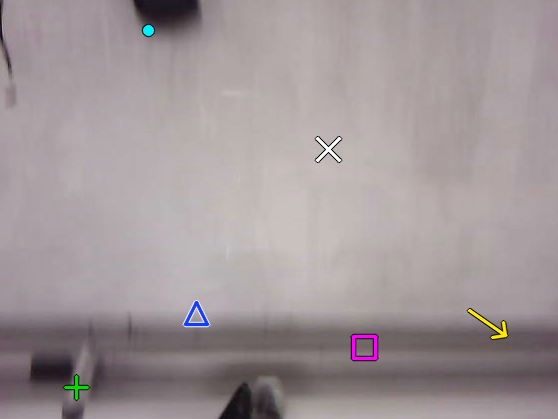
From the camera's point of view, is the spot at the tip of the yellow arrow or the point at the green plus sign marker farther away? spot at the tip of the yellow arrow
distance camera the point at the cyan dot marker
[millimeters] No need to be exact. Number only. 398
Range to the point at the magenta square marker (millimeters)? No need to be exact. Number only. 471
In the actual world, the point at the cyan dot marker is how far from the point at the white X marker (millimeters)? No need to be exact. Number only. 187
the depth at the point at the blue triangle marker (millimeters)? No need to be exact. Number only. 461
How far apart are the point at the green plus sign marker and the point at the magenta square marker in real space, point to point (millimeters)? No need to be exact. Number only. 271
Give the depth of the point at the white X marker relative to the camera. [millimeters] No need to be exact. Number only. 427
